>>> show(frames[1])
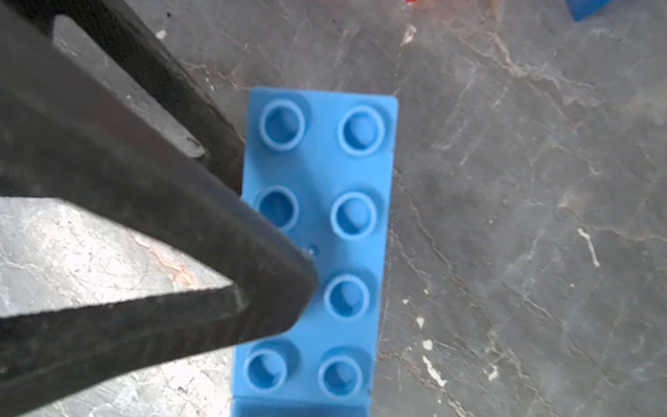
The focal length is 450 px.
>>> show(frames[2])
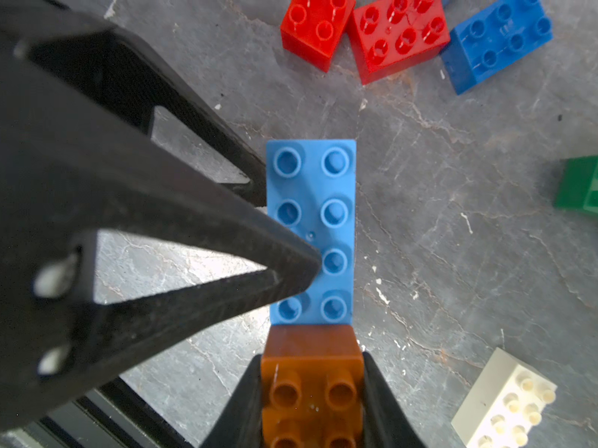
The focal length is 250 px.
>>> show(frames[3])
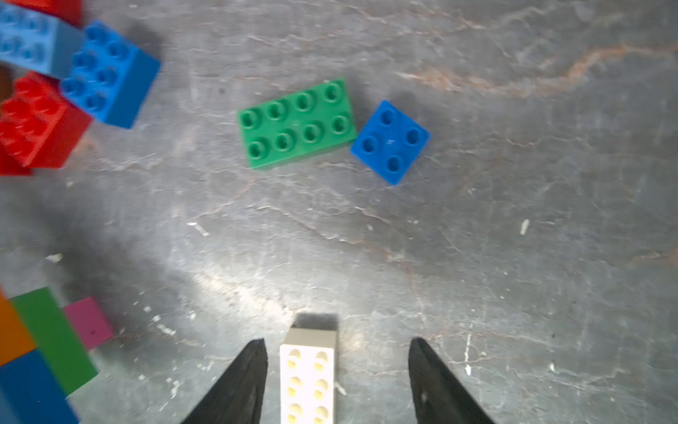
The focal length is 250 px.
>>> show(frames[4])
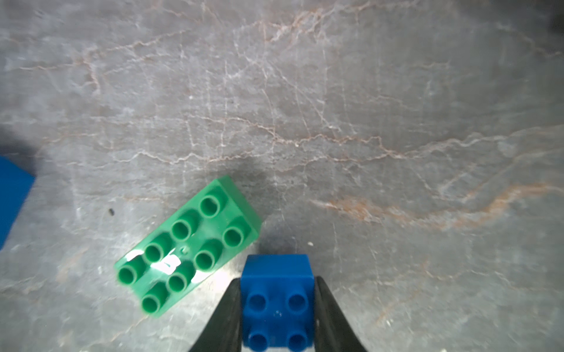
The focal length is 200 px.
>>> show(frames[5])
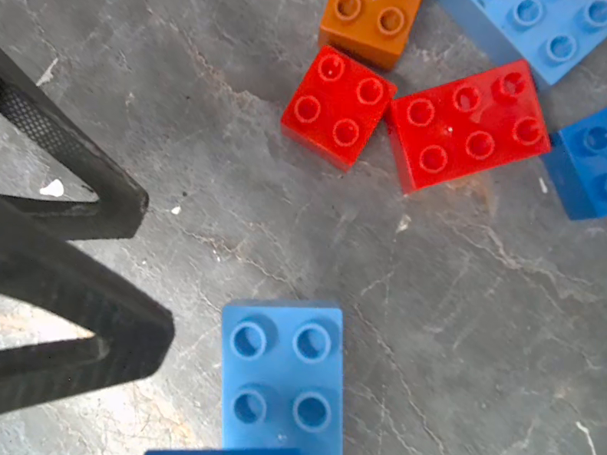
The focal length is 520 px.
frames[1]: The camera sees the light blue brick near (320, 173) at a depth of 93 millimeters.
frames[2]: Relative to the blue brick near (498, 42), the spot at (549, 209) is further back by 27 millimeters.
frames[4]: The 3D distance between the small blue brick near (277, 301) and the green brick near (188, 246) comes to 45 millimeters.
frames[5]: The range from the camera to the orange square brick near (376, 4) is 198 millimeters.
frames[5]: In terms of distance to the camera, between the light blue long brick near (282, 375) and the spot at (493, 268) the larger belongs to the spot at (493, 268).
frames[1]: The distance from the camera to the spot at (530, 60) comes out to 180 millimeters.
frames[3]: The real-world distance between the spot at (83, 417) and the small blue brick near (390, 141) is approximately 294 millimeters.
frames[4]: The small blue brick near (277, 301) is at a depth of 84 millimeters.
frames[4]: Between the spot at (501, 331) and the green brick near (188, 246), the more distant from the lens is the spot at (501, 331).
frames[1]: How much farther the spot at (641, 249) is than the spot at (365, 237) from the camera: 91 millimeters.
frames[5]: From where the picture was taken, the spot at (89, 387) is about 104 millimeters away.
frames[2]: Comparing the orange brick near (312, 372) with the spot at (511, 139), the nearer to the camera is the orange brick near (312, 372).
